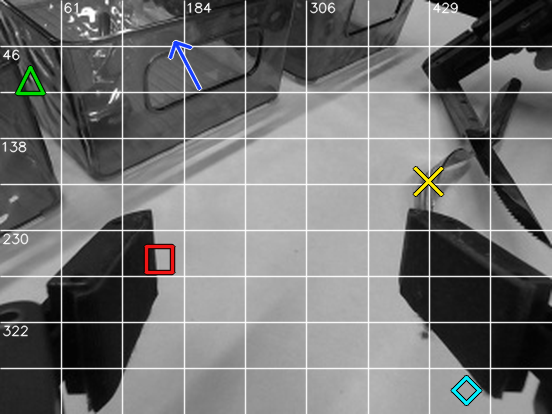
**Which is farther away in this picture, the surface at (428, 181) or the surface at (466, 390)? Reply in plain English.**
Of the surface at (428, 181) and the surface at (466, 390), the one farther from the camera is the surface at (428, 181).

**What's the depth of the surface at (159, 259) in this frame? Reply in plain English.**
From the lens, the surface at (159, 259) is about 0.171 metres away.

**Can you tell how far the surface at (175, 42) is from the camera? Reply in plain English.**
From the lens, the surface at (175, 42) is about 0.176 metres away.

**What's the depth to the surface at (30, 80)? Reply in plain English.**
The estimated depth of the surface at (30, 80) from the camera is 0.187 metres.

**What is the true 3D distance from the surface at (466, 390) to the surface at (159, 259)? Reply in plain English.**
The distance separating the surface at (466, 390) and the surface at (159, 259) is roughly 0.139 metres.

